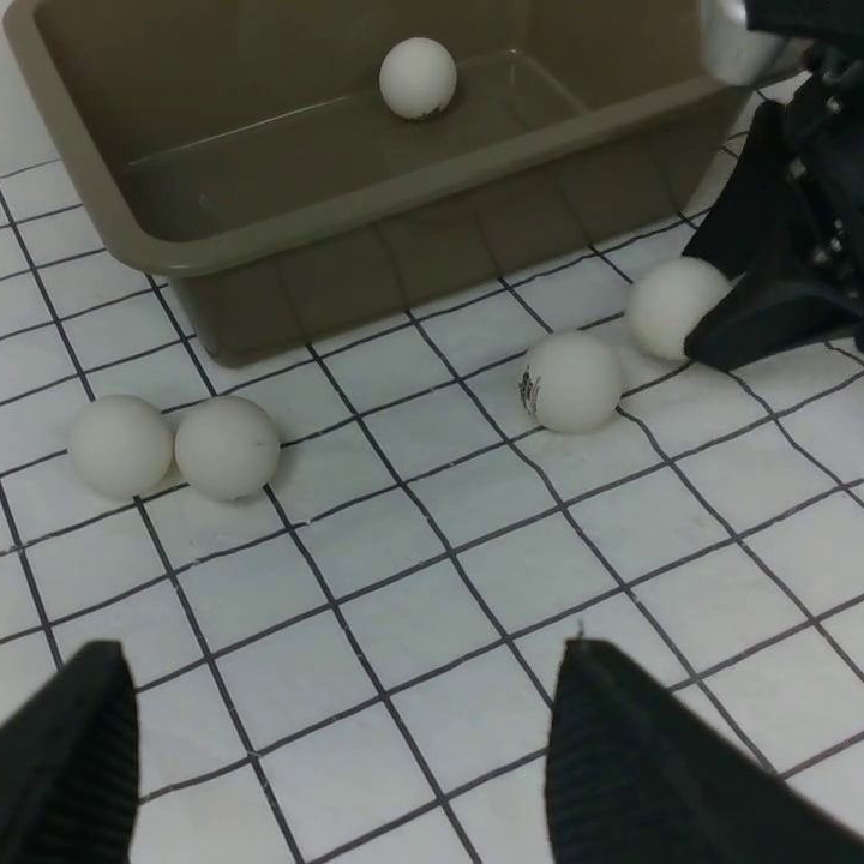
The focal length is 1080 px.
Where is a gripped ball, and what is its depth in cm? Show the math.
Pixel: (670, 305)
Opposite edges: (642, 349), (700, 259)
Size in the image = √((700 - 642)² + (349 - 259)²) = 107 px
Physical size ≈ 4.2 cm
Distance = focal length · physical size / size in the image = 1080 · 4.2 / 107 = 42.4 cm
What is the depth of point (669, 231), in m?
0.523
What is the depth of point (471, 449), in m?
0.440
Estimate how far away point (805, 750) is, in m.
0.351
